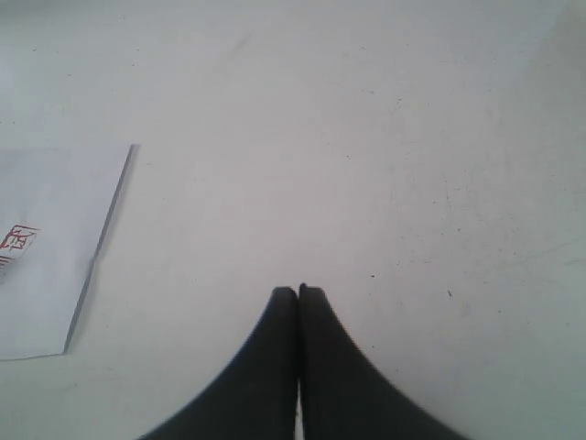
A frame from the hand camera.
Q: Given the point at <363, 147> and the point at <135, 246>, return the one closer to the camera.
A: the point at <135, 246>
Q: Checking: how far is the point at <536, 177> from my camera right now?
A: 28.6 cm
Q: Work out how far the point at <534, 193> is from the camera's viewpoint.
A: 27.8 cm
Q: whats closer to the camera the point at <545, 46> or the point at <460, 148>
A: the point at <460, 148>
